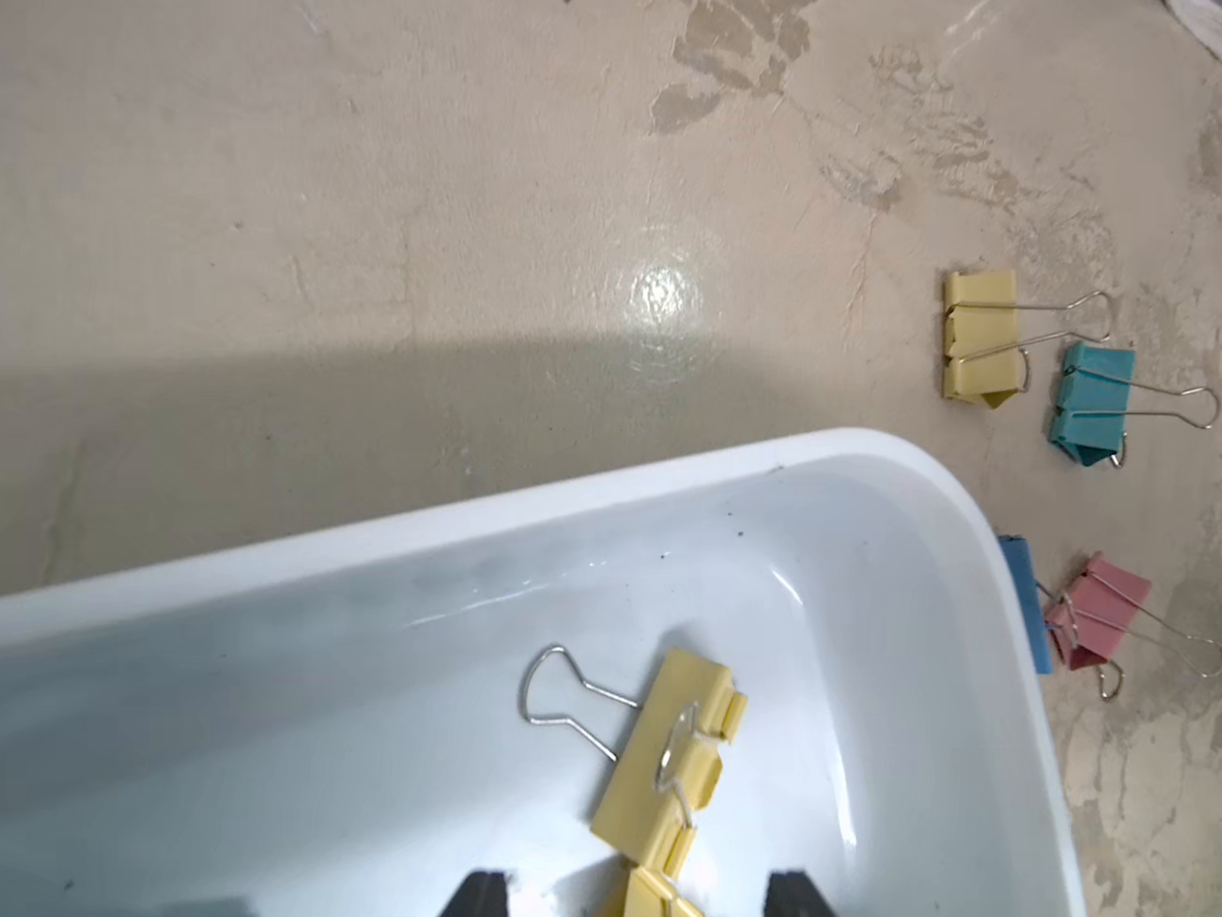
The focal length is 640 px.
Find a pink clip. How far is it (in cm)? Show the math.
Position in the image: (1090, 612)
Opposite edges: (1063, 660), (1118, 567)
Apparent size = sqrt((1118 - 1063)^2 + (660 - 567)^2) = 108 px
Actual size: about 5.1 cm
Depth = focal length * actual size / apparent size = 640 * 5.1 / 108 = 30.2 cm
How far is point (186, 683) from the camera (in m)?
0.132
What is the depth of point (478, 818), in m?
0.158
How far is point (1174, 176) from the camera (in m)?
0.378
